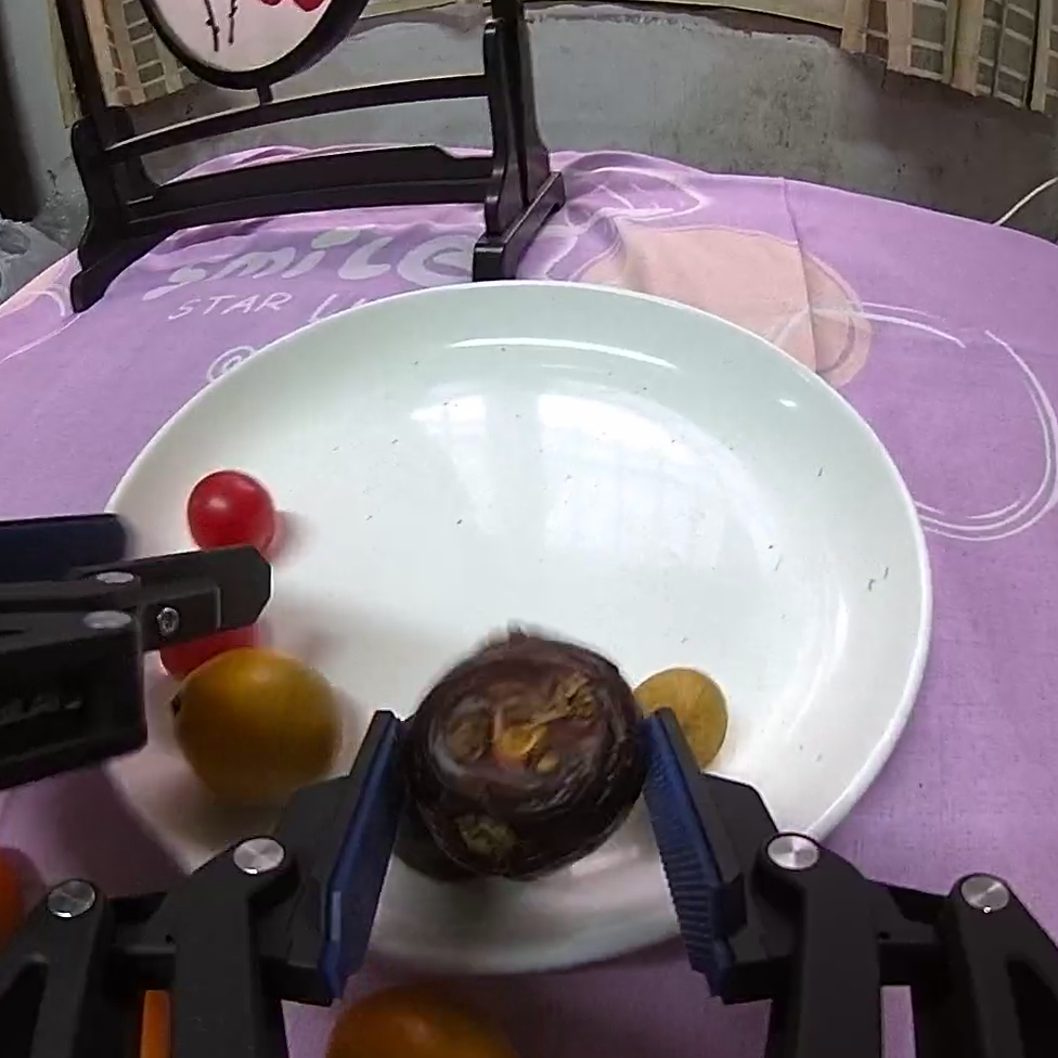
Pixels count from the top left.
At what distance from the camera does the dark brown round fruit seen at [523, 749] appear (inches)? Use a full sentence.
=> The dark brown round fruit seen at [523, 749] sits 4.0 in from the camera.
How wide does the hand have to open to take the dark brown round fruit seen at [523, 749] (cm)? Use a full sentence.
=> The real width of the dark brown round fruit seen at [523, 749] is roughly 4.1 cm.
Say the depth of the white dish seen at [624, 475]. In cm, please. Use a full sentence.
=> The range from the camera to the white dish seen at [624, 475] is 22.9 cm.
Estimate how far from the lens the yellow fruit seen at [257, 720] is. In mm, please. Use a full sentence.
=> The yellow fruit seen at [257, 720] has a depth from the camera of 132 mm.
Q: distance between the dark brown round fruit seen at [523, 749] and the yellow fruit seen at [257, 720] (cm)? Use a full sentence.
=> The distance from the dark brown round fruit seen at [523, 749] to the yellow fruit seen at [257, 720] is 6.4 cm.
